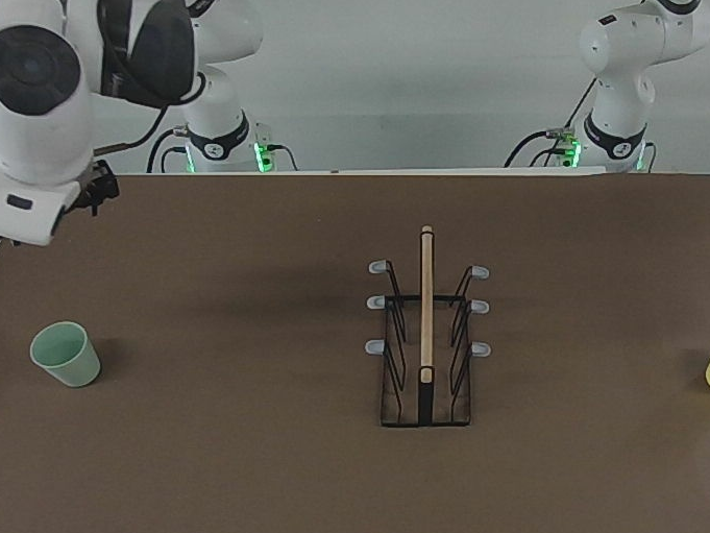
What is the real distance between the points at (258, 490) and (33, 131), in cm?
55.0
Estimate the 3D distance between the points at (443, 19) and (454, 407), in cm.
113.3
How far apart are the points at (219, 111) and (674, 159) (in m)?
1.50
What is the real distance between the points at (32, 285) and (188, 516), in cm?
51.1
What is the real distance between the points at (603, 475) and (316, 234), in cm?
62.9
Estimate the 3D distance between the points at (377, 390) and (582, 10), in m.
1.22
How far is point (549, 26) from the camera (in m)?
1.69
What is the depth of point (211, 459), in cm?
90.3
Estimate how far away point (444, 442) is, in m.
0.93
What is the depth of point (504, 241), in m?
1.16
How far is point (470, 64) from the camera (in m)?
1.77
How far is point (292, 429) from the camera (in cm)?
93.8
